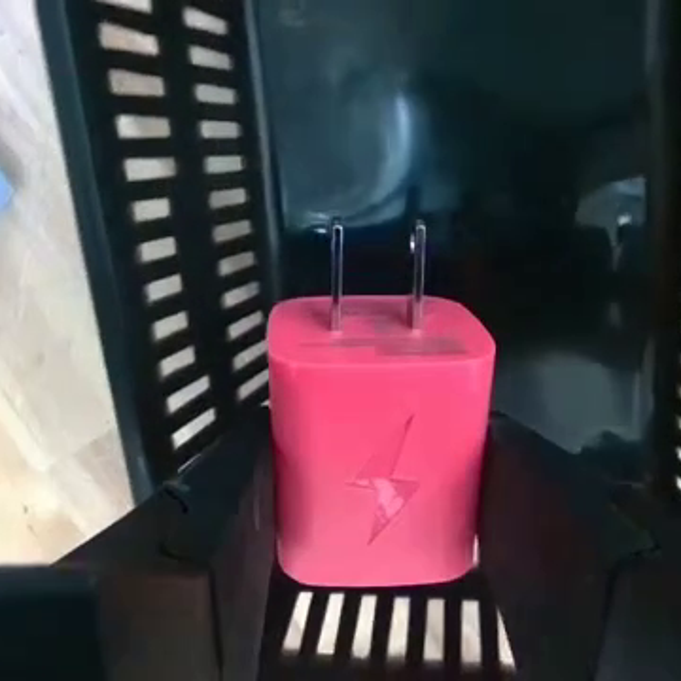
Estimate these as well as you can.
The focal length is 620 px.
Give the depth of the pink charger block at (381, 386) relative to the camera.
I'd estimate 8.6 cm.
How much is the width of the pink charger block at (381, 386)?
My estimate is 3.1 cm.
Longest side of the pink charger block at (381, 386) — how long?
around 4.7 cm
